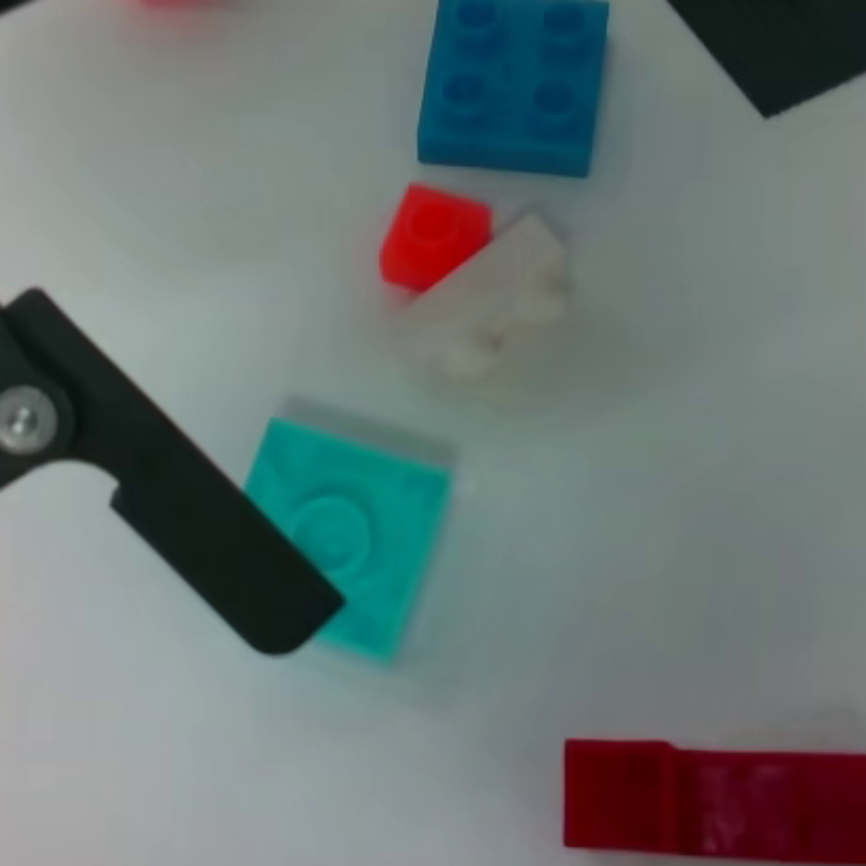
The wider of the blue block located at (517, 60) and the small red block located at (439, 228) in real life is the blue block.
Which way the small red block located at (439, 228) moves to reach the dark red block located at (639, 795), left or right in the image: right.
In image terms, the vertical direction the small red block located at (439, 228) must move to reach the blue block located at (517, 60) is up.
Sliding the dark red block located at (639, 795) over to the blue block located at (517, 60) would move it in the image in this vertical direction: up.
